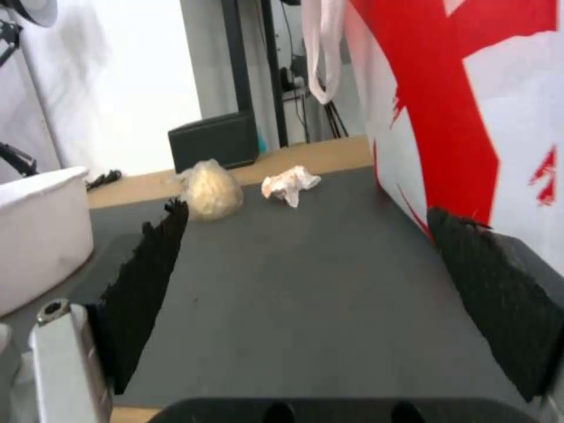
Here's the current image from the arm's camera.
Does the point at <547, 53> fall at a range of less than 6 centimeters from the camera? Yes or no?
No

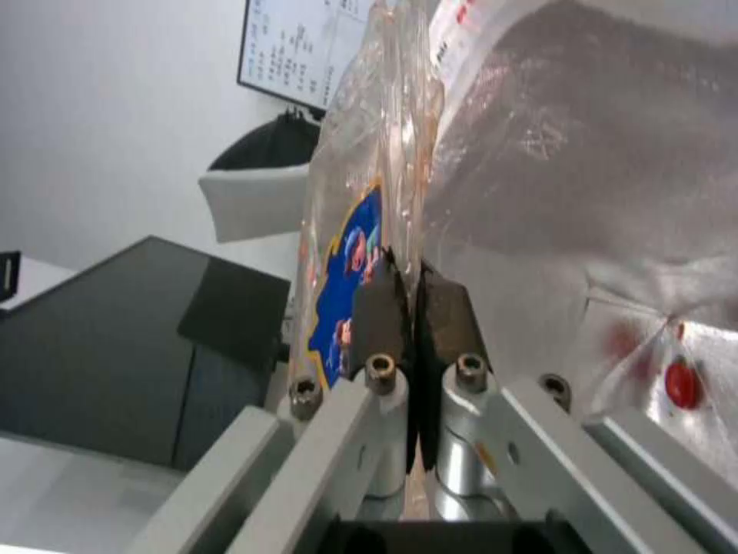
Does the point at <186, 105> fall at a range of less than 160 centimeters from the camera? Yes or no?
No

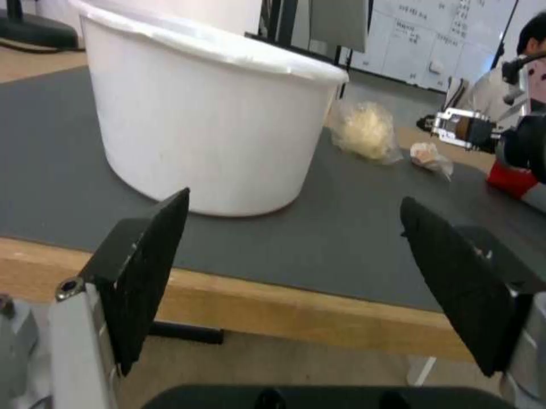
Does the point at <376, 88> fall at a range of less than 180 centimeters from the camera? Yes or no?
No

